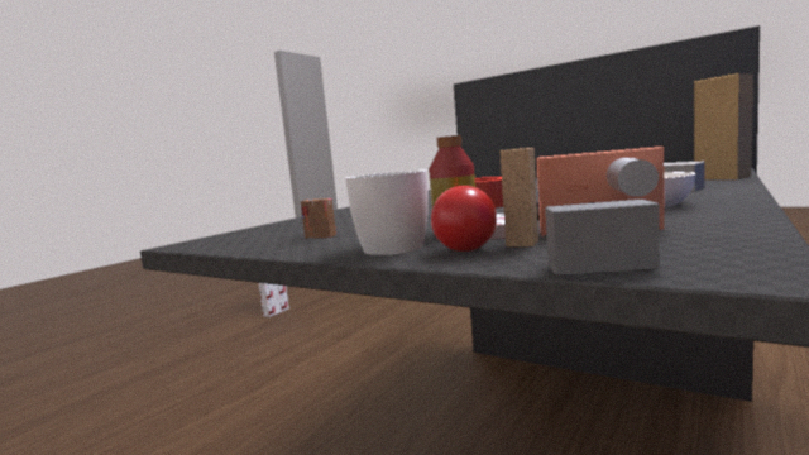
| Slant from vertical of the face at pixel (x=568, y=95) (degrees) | 0 |
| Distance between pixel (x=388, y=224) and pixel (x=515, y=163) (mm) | 141 |
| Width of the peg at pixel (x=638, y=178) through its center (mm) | 35 |
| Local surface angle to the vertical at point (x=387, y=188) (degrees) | 2 |
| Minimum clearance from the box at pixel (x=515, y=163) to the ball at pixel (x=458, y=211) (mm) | 8 |
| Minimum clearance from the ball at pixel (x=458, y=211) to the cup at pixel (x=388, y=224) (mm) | 16 |
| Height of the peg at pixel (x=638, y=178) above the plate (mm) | 59 |
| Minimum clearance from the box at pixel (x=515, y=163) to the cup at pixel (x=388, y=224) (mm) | 83 |
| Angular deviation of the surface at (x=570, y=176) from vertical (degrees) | 0 |
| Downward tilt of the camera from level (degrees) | 9 |
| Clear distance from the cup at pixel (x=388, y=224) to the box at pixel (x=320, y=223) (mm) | 104 |
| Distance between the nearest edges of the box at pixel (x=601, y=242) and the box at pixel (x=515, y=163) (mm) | 79 |
